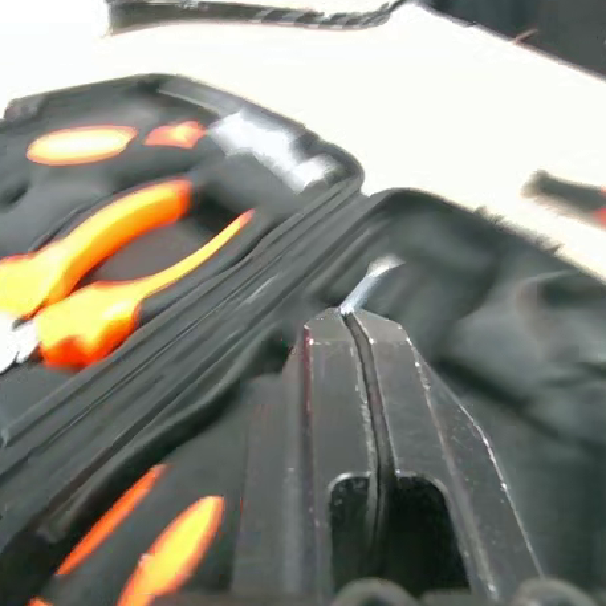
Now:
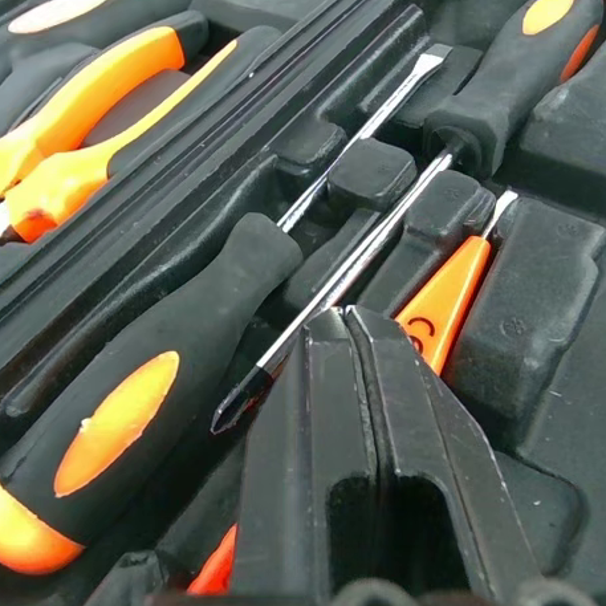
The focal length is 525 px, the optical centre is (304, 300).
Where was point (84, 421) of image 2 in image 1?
[142, 556]
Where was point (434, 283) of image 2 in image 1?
hidden
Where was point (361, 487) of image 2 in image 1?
on the gripper
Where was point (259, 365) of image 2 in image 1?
hidden
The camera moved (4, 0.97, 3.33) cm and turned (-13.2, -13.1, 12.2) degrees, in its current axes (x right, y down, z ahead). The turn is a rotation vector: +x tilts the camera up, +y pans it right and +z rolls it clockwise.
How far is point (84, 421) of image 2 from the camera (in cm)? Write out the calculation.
In image 1: (142, 556)
Lens distortion: small
With the camera's turn undone = (142, 556) rotated by (13.2, 13.1, -12.2) degrees = (313, 427)
Disparity in x = 313 - 84 = 229 px
Pixels from centre = 313 - 304 = 9 px
Depth = (focal length · move right - pixels from centre · move ahead) / disparity = (525 · 4 - 9 · 3.33) / 229 = (2100 - 29.97) / 229 = 2070.03 / 229 = 9.0 cm
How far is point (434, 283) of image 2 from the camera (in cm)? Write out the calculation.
In image 1: hidden, so can't triangulate
Depth ≈ 10.9 cm
